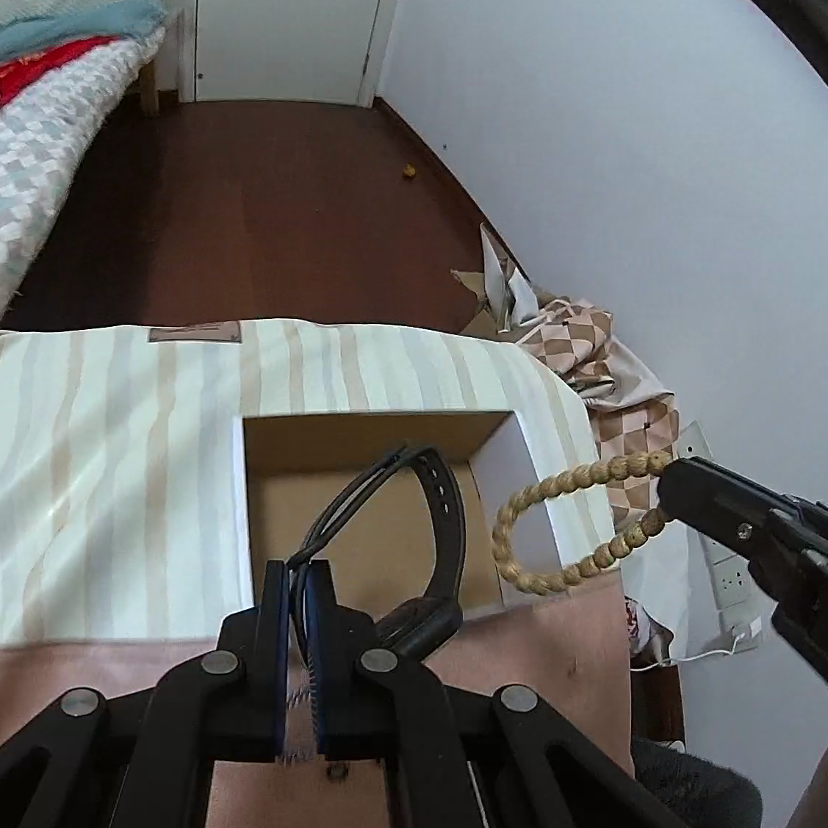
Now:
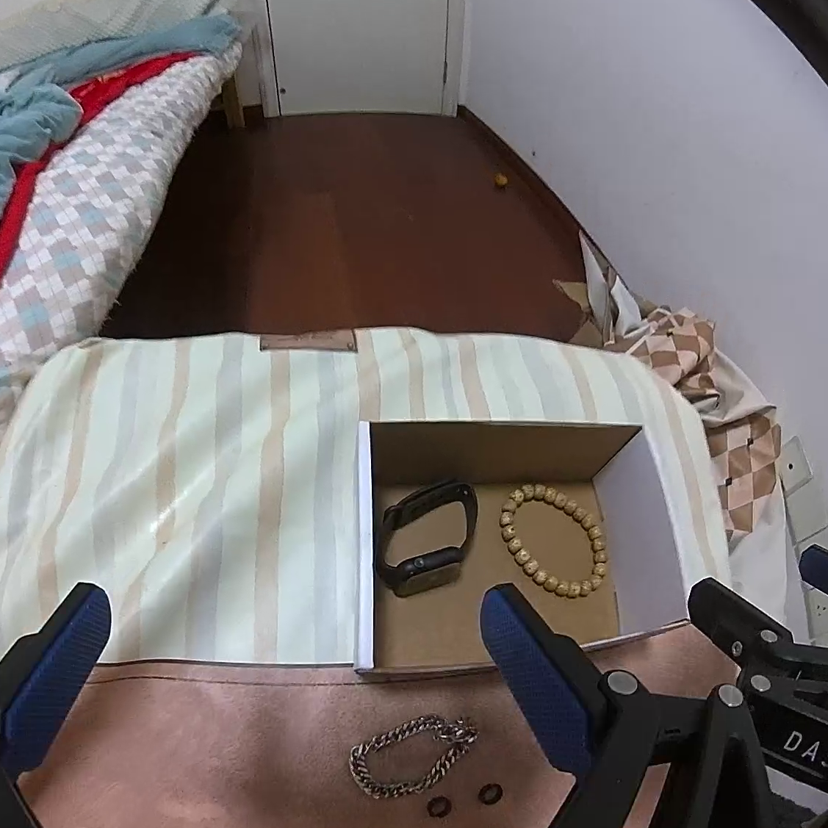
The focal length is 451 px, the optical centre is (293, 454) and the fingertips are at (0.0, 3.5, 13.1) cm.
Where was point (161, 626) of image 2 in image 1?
[61, 607]
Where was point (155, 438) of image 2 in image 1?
[50, 427]
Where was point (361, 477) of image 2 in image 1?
[235, 466]
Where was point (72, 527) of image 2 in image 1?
out of view
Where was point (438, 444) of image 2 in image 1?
[312, 431]
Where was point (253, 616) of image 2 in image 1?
[146, 594]
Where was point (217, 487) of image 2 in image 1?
[107, 474]
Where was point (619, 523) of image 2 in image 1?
[495, 501]
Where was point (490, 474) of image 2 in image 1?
[367, 458]
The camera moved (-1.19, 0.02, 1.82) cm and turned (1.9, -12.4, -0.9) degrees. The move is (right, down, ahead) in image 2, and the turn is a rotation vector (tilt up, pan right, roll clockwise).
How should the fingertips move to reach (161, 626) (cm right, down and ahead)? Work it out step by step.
Match in image 1: (61, 607)
Lens distortion: too large to triangulate
Depth by eye ≈ 22.8 cm
Right of the camera ≈ -7.3 cm
Down from the camera ≈ 9.5 cm
Offset = (right, down, depth) − fingertips = (-7.3, 9.5, 22.8) − (0.0, 3.5, 13.1) = (-7.3, 6.0, 9.7) cm
If I closed now, would that point be between the fingertips? no
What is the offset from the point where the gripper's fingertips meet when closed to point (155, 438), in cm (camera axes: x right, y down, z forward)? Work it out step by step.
Match in image 1: (50, 427)
Lens distortion: too large to triangulate
Depth by eye ≈ 29.7 cm
Right of the camera ≈ -9.4 cm
Down from the camera ≈ -1.1 cm
Offset = (right, down, depth) − fingertips = (-9.4, -1.1, 29.7) − (0.0, 3.5, 13.1) = (-9.4, -4.6, 16.6) cm
If I closed now, would that point be between the fingertips? no
